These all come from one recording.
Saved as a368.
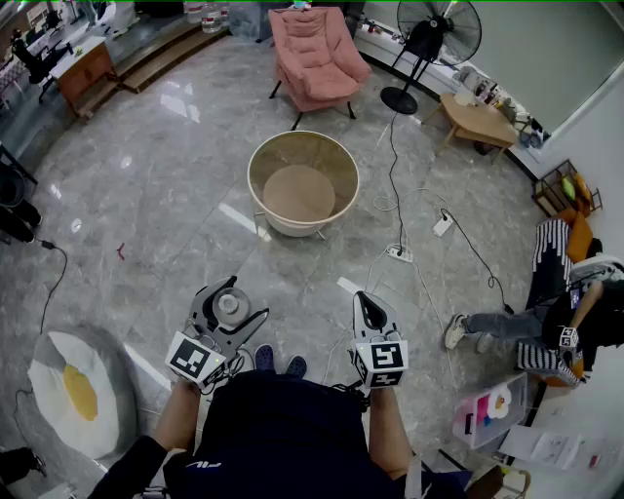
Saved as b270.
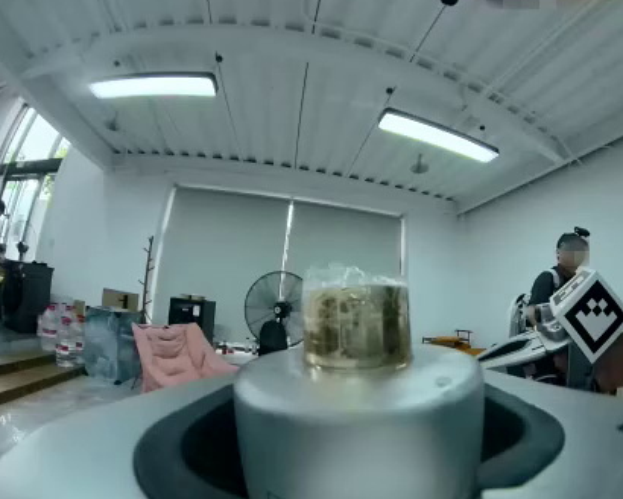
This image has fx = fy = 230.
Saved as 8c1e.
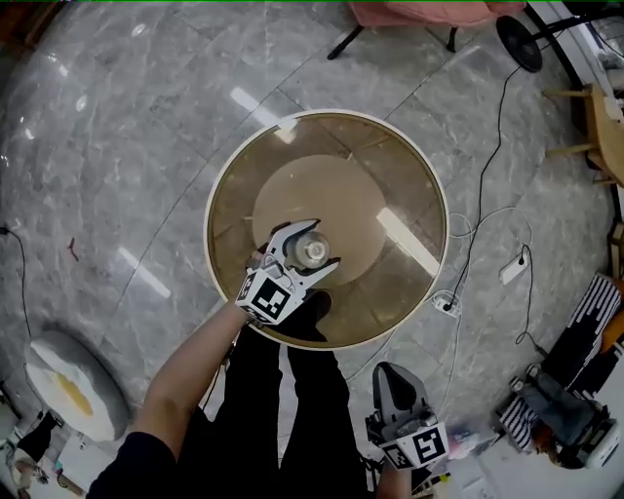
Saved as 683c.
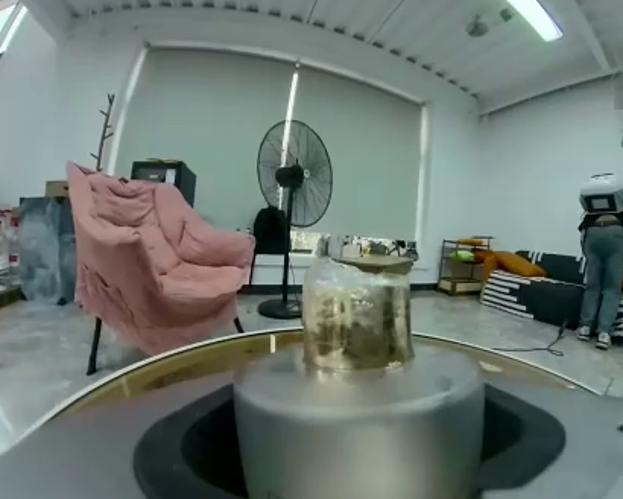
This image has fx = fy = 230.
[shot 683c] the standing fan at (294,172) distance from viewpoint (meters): 1.69
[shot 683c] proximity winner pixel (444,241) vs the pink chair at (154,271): pink chair at (154,271)
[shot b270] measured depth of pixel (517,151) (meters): 1.90
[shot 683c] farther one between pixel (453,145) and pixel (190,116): pixel (453,145)
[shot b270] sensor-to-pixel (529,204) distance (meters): 2.16
